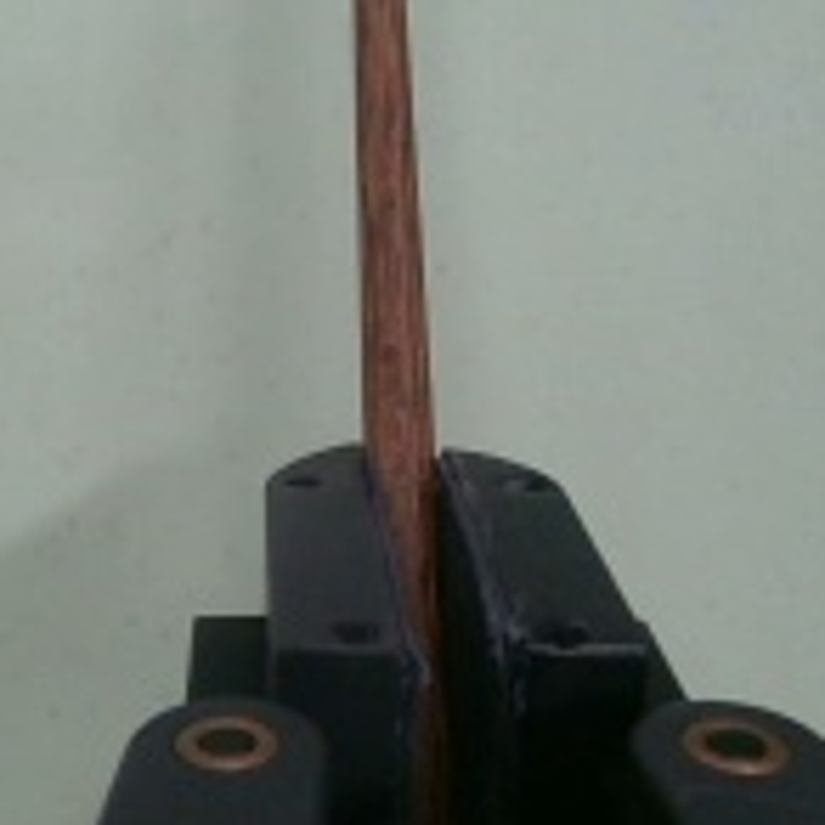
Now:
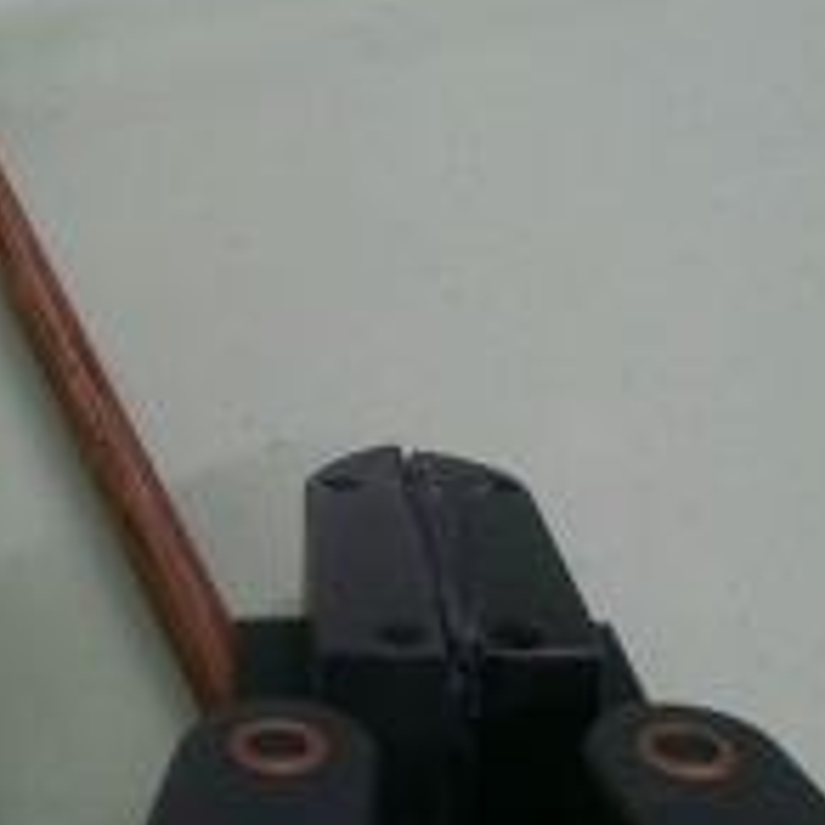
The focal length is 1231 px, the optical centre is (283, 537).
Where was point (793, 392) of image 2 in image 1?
[123, 61]
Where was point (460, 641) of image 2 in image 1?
on the gripper
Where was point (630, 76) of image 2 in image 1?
out of view
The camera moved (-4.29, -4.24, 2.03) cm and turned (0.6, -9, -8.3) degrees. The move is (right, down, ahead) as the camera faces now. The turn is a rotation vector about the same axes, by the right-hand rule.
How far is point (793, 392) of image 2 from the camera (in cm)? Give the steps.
In image 1: (123, 61)
Lens distortion: small
With the camera's turn undone = (123, 61) rotated by (-0.6, 9, 8.3) degrees = (386, 73)
Parallax in x = 386 - 793 = -407 px
Pixels from centre = 386 - 283 = 103 px
Depth = (focal length * move right - pixels from centre * move ahead) / parallax = (1231 * (-4.29) - 103 * 2.03) / (-407) = (-5280.99 - 209.09) / (-407) = -5490.08 / (-407) = 13.5 cm
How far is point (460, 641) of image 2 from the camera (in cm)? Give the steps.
In image 1: it moves with the camera, so can't triangulate
Depth by eye ~ 7.8 cm
